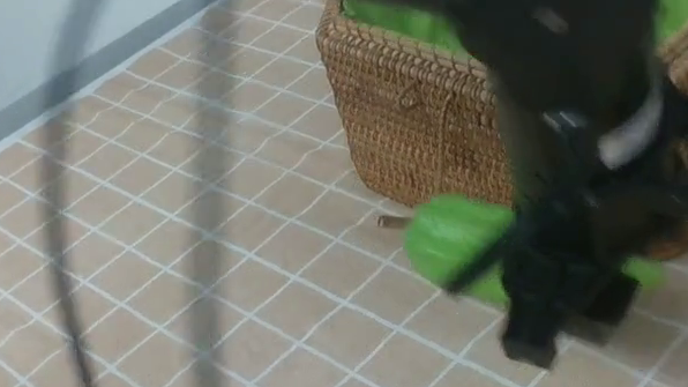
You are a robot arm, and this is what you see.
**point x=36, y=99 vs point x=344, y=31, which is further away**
point x=36, y=99

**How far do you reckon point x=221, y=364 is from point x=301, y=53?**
approx. 382 mm

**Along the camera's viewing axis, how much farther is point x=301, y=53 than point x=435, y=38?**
approx. 253 mm

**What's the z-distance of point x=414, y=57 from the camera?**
approx. 616 mm

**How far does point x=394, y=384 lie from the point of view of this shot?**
approx. 589 mm

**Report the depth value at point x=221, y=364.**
approx. 644 mm

